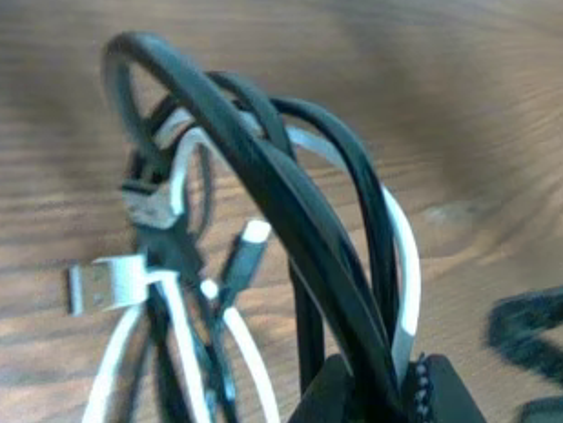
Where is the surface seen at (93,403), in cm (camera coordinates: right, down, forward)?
(-7.9, 8.3, 27.8)

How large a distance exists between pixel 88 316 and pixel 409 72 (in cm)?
27.1

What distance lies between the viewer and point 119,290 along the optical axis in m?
0.289

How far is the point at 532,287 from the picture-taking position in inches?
18.09

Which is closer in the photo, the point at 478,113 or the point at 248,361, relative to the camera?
the point at 248,361

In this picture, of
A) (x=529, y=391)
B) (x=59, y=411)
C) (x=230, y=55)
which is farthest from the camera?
(x=529, y=391)

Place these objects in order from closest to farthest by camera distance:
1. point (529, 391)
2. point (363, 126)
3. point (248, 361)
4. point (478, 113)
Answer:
point (248, 361) < point (363, 126) < point (529, 391) < point (478, 113)

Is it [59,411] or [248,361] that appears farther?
[248,361]

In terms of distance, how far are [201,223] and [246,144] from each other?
0.747ft

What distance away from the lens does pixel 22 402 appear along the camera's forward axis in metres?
0.264

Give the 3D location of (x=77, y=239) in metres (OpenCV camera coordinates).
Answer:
(-0.089, 0.012, 0.286)

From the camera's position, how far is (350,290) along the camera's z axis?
0.084m

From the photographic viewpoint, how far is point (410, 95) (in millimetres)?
421

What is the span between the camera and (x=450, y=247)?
0.415 metres

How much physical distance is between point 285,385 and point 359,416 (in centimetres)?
25.6

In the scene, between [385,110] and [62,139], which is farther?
[385,110]

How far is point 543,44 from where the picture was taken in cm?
53.8

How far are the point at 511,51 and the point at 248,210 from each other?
31.4 cm

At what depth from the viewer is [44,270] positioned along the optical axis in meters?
0.276

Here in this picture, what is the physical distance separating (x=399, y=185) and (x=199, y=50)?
6.20 inches

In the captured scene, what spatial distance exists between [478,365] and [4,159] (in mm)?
317

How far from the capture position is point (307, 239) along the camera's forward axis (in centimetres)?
8.4

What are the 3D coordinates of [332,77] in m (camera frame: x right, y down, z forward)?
(0.034, -0.087, 0.383)
